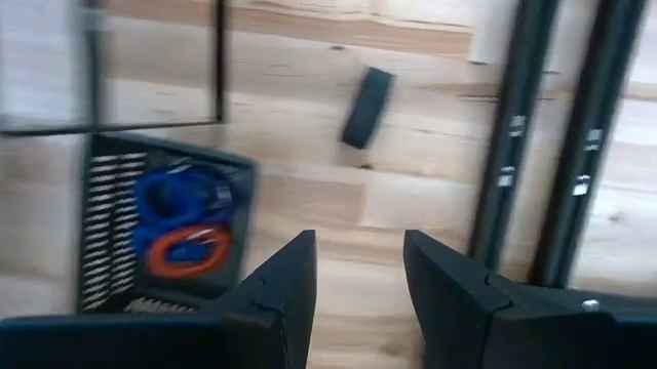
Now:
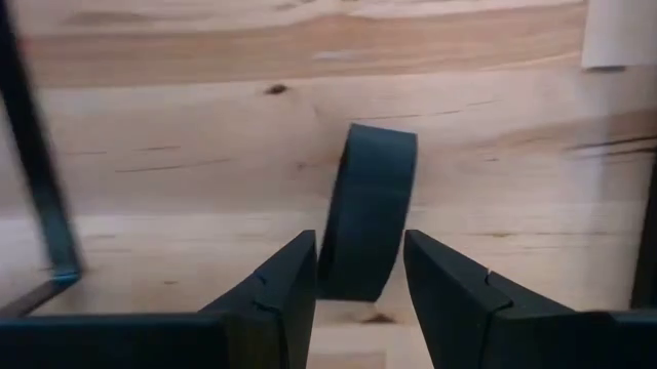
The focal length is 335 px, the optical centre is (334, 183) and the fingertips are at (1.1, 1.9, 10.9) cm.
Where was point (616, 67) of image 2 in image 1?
[481, 63]
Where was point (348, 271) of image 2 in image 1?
[354, 139]
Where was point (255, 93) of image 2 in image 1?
[327, 48]
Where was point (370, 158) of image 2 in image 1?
[375, 84]
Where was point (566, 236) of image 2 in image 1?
[455, 136]
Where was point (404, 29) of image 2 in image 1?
[396, 31]
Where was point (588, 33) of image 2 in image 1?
[471, 46]
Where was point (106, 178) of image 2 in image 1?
[250, 75]
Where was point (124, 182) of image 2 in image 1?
[259, 79]
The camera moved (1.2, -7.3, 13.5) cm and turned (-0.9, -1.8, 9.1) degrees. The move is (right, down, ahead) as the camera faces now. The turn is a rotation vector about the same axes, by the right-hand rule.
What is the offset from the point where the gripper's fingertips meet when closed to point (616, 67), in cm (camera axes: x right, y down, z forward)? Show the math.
Match in image 1: (481, 63)
Lens distortion: small
Corrected for the turn = (481, 63) rotated by (0.9, 1.8, -9.1) degrees = (473, 32)
Shift in x = 473 - 616 = -143 px
Pixels from centre = 473 - 334 = 139 px
Depth = (focal length * move right - pixels from centre * move ahead) / shift = (335 * 1.2 - 139 * 13.5) / (-143) = (402 - 1876.5) / (-143) = -1474.5 / (-143) = 10.3 cm
Right of the camera = (x - centre x) * depth / focal length = (616 - 334) * 10.3 / 335 = 8.7 cm
Down from the camera = (y - centre y) * depth / focal length = (67 - 183) * 10.3 / 335 = -3.6 cm
Offset = (right, down, depth) - fingertips = (8.7, -3.6, 10.3) - (1.1, 1.9, 10.9) = (7.6, -5.5, -0.6) cm
Between the fingers? no
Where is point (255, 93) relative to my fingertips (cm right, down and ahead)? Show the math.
Match in image 1: (327, 48)
Lens distortion: small
Corrected for the turn = (327, 48) rotated by (0.9, 1.8, -9.1) degrees = (316, 44)
Shift in x = 316 - 255 = 61 px
Pixels from centre = 316 - 334 = -18 px
Depth = (focal length * move right - pixels from centre * move ahead) / shift = (335 * 1.2 - (-18) * 13.5) / 61 = (402 - (-243)) / 61 = 645 / 61 = 10.6 cm
Right of the camera = (x - centre x) * depth / focal length = (255 - 334) * 10.6 / 335 = -2.5 cm
Down from the camera = (y - centre y) * depth / focal length = (93 - 183) * 10.6 / 335 = -2.8 cm
Offset = (right, down, depth) - fingertips = (-2.5, -2.8, 10.6) - (1.1, 1.9, 10.9) = (-3.6, -4.7, -0.3) cm
Between the fingers? no
